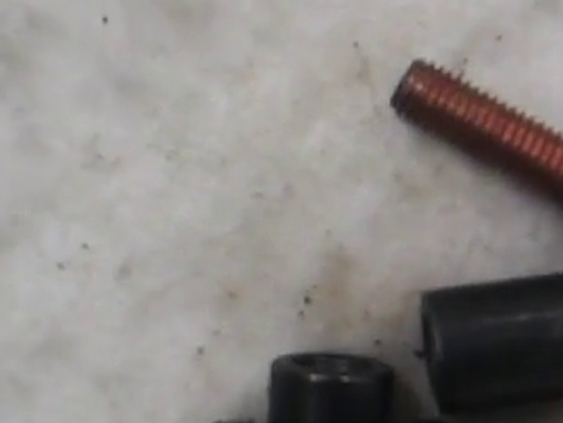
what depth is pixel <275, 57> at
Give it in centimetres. Somewhere near 12.6 centimetres.
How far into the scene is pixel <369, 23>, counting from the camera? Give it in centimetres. 12.5 centimetres, roughly.
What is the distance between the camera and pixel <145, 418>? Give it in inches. 4.9 inches from the camera.
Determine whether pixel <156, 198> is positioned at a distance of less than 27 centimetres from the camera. Yes
